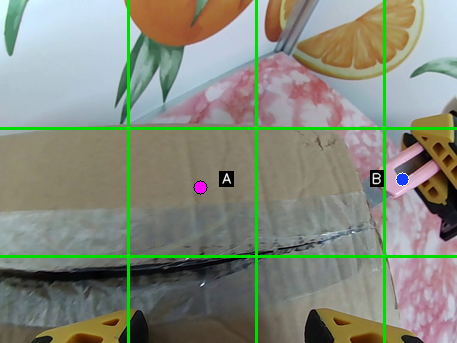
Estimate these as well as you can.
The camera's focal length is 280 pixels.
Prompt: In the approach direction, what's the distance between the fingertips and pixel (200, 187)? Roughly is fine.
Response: 5 cm

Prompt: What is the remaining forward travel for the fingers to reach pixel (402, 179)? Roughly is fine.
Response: 7 cm

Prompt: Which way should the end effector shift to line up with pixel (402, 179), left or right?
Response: right

